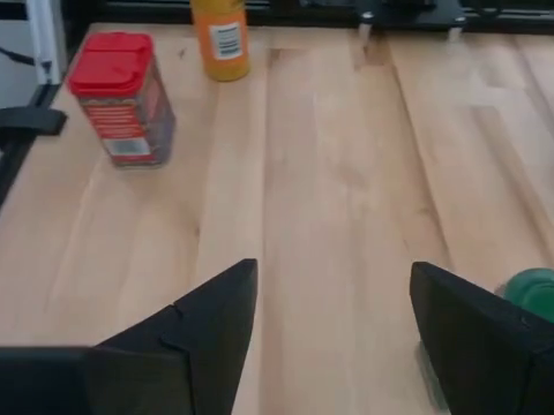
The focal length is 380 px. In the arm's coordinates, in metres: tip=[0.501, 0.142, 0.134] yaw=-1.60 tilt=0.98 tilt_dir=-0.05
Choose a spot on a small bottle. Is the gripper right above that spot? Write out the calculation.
Small bottle: at (212, 30)
Spot straight below the gripper: (315, 376)
Offset right in the image ~ -0.091 m
Offset up in the image ~ 0.270 m
Image right, in the arm's axes = (cos(yaw), sin(yaw)) = (cos(-1.60), sin(-1.60)) = (-0.029, -1.000)
Image up, in the arm's axes = (-sin(yaw), cos(yaw)) = (1.000, -0.029)
Move = offset right * image right + offset up * image up = -0.091 * (-0.029, -1.000) + 0.270 * (1.000, -0.029) = (0.273, 0.083) m
Goal = tip + move = (0.501, 0.142) + (0.273, 0.083) = (0.774, 0.225) m
Distance to move = sqrt(0.273**2 + 0.083**2) = 0.285 m
Lined up (within 0.02 m)? 0.285 >= 0.02, so no
